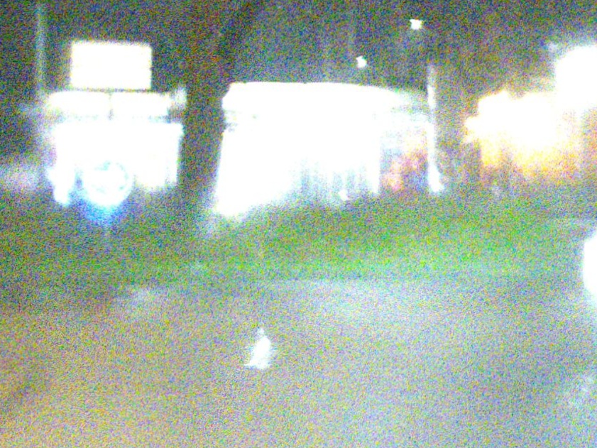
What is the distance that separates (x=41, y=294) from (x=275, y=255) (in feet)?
10.2

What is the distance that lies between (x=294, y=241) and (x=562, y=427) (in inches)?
729

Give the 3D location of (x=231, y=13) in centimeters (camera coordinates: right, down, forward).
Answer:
(-88, -274, 3195)

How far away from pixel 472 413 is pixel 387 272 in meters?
17.5

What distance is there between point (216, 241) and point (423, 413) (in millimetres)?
18187

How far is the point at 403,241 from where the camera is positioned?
3208 centimetres

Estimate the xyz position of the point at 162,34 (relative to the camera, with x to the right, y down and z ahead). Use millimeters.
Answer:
(-1771, -2467, 31984)

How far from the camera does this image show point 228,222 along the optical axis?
32153mm

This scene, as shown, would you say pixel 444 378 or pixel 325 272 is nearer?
pixel 444 378

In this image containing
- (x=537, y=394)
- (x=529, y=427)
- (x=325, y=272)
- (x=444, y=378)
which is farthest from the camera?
(x=325, y=272)

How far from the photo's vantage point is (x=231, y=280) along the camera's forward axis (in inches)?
1240

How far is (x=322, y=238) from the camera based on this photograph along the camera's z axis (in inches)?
1279

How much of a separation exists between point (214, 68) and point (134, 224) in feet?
7.53

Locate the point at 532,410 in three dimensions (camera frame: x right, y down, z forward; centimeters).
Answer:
(141, 112, 1462)

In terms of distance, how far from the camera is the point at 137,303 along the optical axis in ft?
105

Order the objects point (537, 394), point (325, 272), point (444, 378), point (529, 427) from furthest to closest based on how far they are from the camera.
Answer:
point (325, 272)
point (444, 378)
point (537, 394)
point (529, 427)

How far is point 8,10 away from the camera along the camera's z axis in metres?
31.7

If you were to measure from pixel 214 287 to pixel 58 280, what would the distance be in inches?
79.8

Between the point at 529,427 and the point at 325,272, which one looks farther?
the point at 325,272

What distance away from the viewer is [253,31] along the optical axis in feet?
115

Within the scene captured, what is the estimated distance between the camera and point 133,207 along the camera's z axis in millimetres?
32054

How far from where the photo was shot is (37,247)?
105 feet
